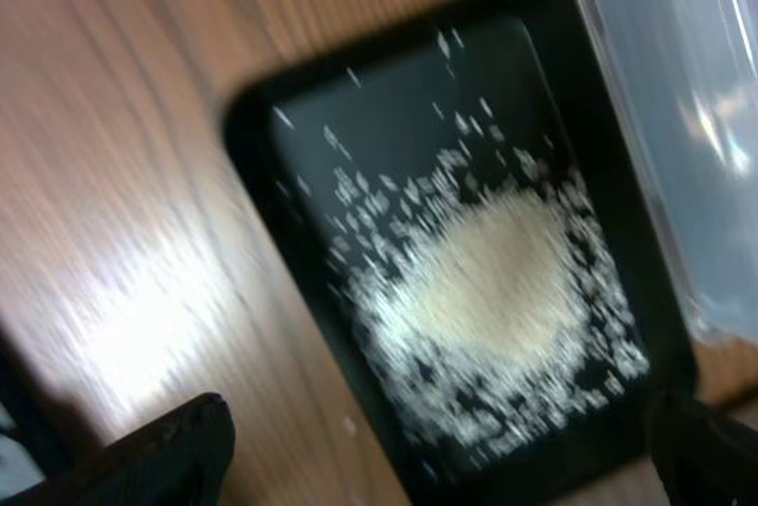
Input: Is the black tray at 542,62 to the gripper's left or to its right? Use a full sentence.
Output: The lateral correction needed for the black tray at 542,62 is to the right.
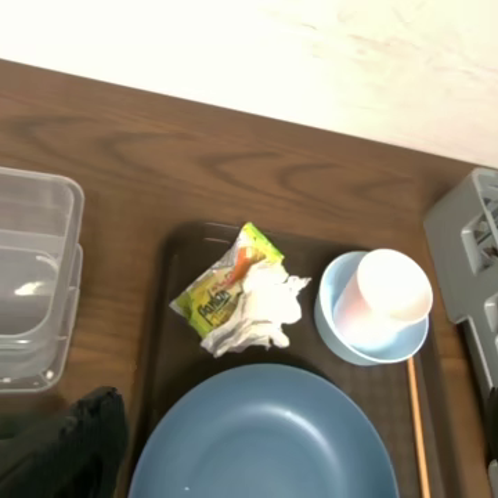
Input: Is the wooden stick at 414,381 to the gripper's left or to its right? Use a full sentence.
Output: The lateral correction needed for the wooden stick at 414,381 is to the right.
